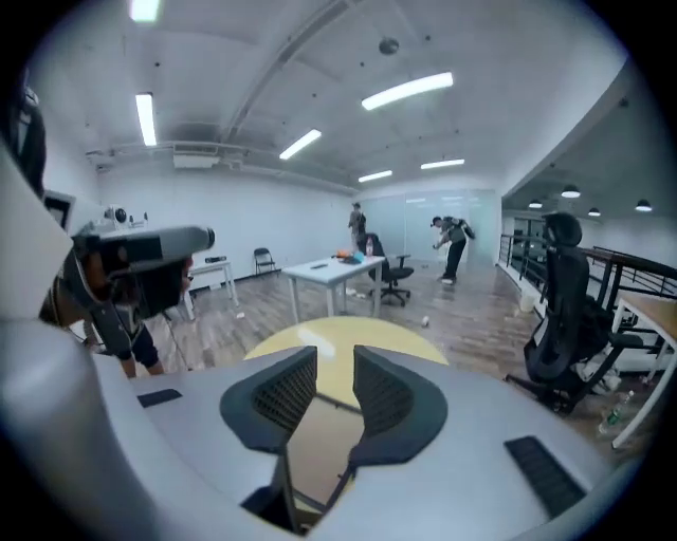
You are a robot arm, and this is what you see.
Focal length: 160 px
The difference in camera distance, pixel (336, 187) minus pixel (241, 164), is 2.70 m.
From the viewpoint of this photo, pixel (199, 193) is 2.93 m away.
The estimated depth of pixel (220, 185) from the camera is 3.26 m.
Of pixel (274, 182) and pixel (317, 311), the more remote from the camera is pixel (274, 182).
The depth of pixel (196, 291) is 3.06 m.
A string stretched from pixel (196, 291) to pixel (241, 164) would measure 3.16 m.
